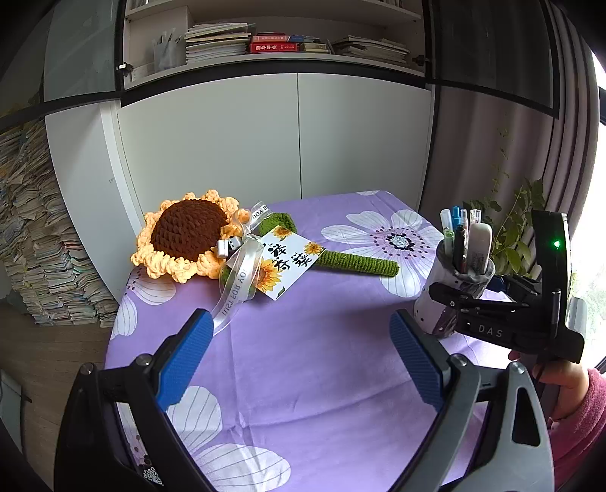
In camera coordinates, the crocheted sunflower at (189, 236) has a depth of 30 cm.
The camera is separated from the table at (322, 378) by 20 cm.
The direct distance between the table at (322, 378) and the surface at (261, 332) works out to 9 cm.
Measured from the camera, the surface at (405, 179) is 83 cm away.
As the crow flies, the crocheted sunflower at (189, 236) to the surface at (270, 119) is 44 cm.
